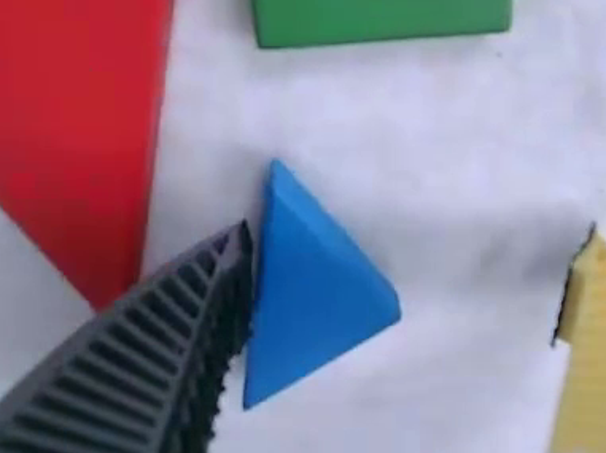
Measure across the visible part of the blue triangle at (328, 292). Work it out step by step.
Physical size ≈ 2.3 cm
Opposite edges: (256, 284), (398, 300)
Size in pixels = √((398 - 256)² + (300 - 284)²) = 143 px
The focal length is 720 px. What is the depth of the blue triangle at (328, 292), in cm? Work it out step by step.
Depth = focal length · physical size / size in pixels = 720 · 2.3 / 143 = 11.6 cm
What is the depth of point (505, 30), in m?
0.099
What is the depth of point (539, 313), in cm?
12.7
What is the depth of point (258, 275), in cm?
11.8
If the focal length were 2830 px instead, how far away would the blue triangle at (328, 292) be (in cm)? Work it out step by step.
Depth = focal length · physical size / size in pixels = 2830 · 2.3 / 143 = 45.5 cm
